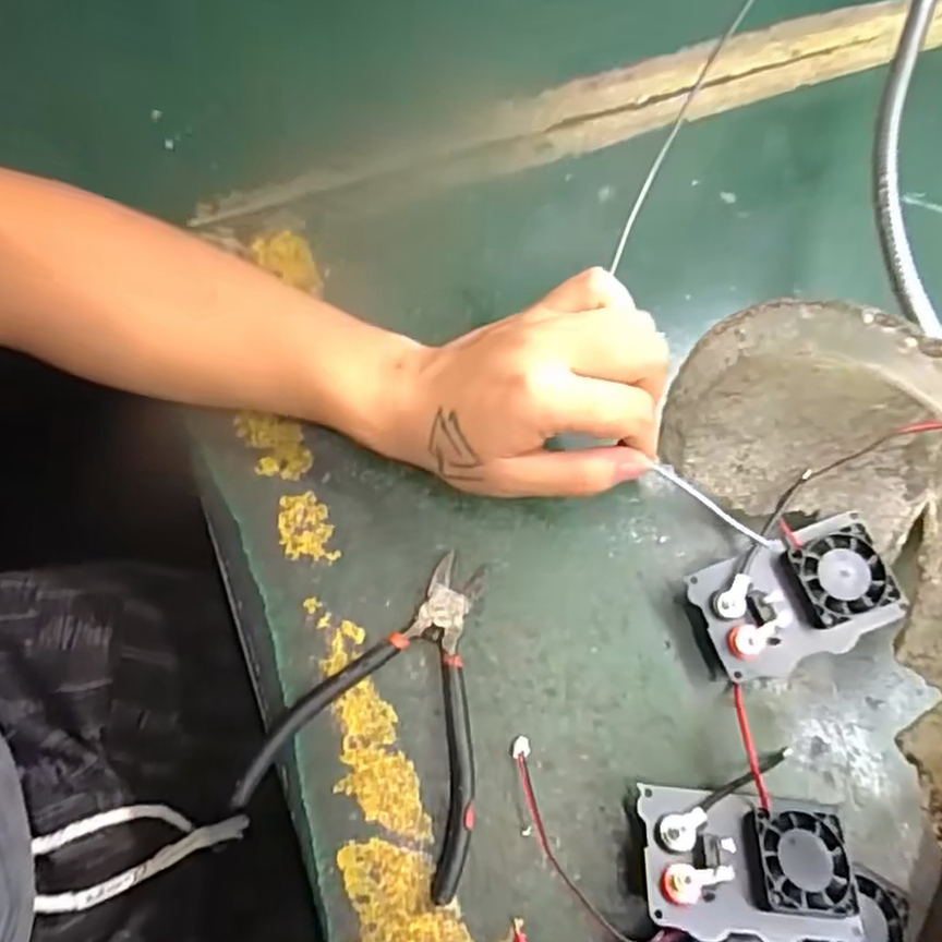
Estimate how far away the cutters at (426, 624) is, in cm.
35.4
